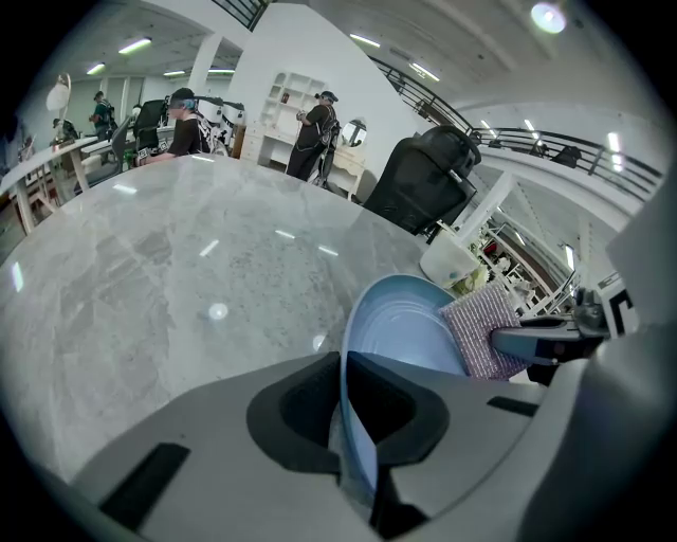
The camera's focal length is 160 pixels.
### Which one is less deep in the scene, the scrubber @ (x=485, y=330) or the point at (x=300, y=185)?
scrubber @ (x=485, y=330)

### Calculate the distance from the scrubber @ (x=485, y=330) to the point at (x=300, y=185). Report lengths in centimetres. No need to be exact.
46

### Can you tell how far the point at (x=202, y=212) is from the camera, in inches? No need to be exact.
6

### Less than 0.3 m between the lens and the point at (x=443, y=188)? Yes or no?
No.

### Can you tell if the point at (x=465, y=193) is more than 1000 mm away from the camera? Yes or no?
No.

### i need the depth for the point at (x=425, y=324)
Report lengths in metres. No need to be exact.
0.18

